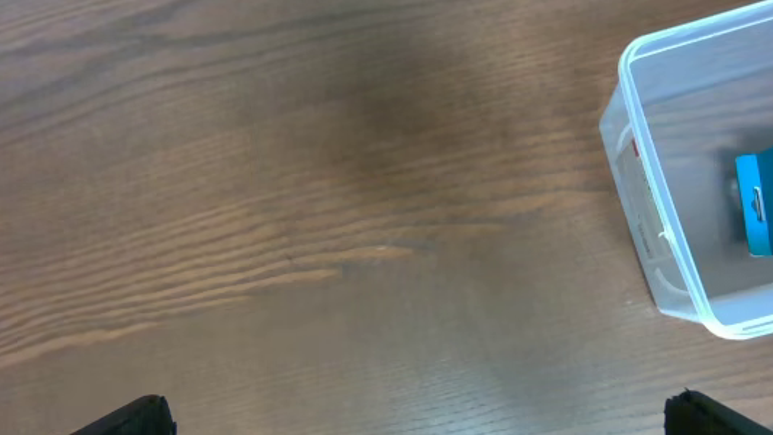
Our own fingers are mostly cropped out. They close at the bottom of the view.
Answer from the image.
The fingertips would draw even with the container at (772, 74) after a forward move of 32.5 centimetres.
To line the gripper up with the container at (772, 74), it needs to move 26.6 centimetres to the right.
In end-effector coordinates, the vertical delta from the gripper's pointing axis to the container at (772, 74) is 3.5 centimetres up.
